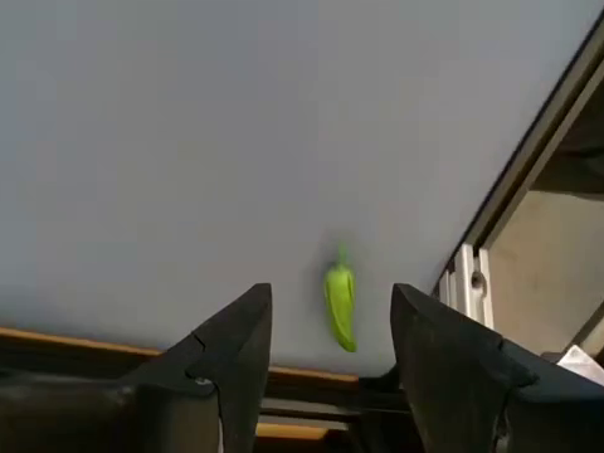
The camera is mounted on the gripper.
between the spot at <137, 178> and the green pepper at pixel <340, 306> which is further from camera

The green pepper at pixel <340, 306>.

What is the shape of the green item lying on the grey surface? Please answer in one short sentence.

It is elongated and tapers towards its ends.

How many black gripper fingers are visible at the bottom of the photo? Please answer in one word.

Two

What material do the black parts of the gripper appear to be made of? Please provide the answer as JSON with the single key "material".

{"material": "plastic"}

